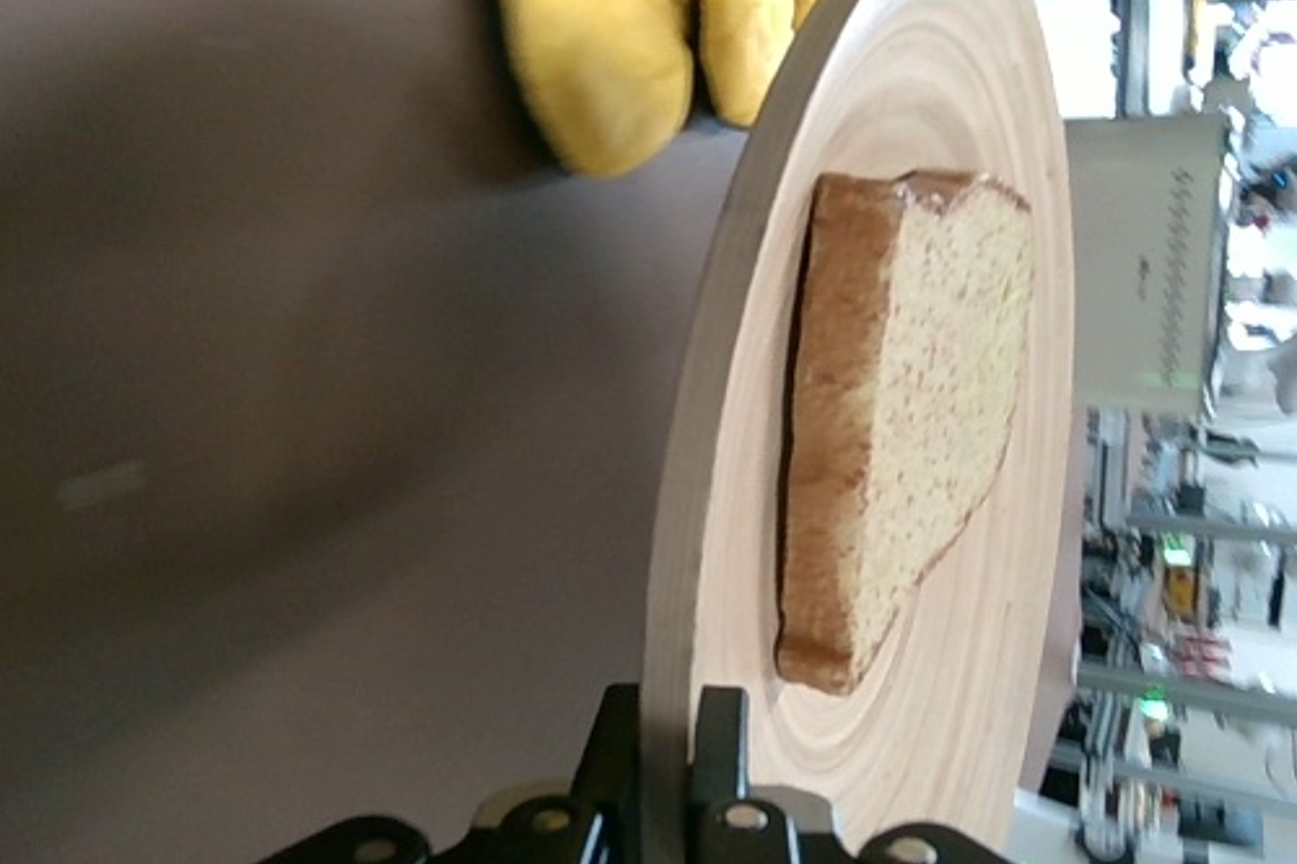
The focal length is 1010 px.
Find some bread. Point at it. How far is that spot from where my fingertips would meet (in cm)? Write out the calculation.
Where the fingertips would meet: pixel (671, 783), depth: about 16.4 cm
Bread: pixel (909, 395), depth: about 21.5 cm
Forward = object depth - fingertip depth = 21.5 - 16.4 = 5.1 cm
Right of the fingertips: about 4.8 cm
Down from the fingertips: about -6.4 cm
Distance = sqrt(forward^2 + right^2 + down^2) = sqrt(5.1^2 + 4.8^2 + (-6.4)^2) = 9.5 cm
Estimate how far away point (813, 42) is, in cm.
16.8
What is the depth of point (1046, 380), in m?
0.344
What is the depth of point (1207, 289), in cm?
79.8
